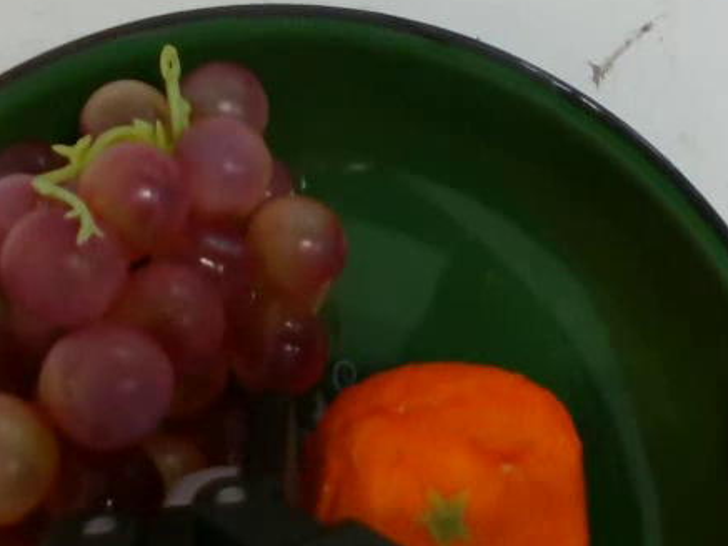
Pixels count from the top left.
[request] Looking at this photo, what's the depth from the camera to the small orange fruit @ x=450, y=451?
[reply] 17.7 cm
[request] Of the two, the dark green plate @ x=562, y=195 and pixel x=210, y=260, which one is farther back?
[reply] The dark green plate @ x=562, y=195
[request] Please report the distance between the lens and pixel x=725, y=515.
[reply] 21.3 cm
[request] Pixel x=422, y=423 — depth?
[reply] 17.9 cm
